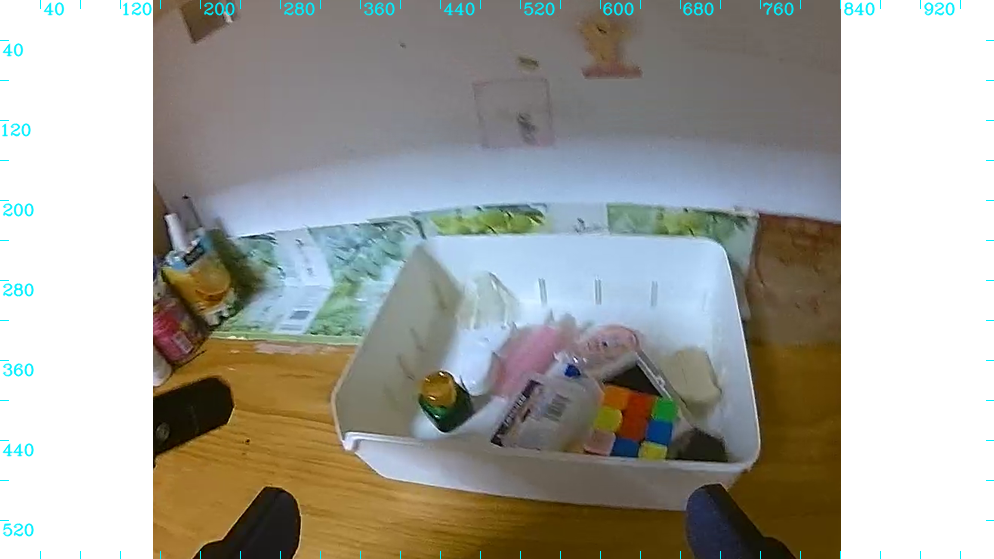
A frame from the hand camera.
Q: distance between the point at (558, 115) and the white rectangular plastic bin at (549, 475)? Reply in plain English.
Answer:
I get 31.0 centimeters.
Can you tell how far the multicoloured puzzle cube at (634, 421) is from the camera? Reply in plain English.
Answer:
29.1 centimeters from the camera.
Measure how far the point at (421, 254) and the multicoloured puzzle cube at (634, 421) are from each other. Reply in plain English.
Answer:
Looks like 28.9 centimeters.
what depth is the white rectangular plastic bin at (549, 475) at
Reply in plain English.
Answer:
The white rectangular plastic bin at (549, 475) sits about 29.1 centimeters away.
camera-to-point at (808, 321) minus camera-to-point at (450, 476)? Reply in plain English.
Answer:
by 9.2 centimeters
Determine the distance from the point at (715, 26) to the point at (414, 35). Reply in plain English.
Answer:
Close to 26.4 centimeters.
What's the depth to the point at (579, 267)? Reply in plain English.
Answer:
It's roughly 46.9 centimeters from the lens.
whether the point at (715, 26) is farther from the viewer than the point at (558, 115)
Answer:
no
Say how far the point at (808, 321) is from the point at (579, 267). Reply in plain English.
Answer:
About 26.0 centimeters, straight-line.
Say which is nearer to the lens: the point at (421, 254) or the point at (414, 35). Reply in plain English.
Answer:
The nearer one is the point at (414, 35).
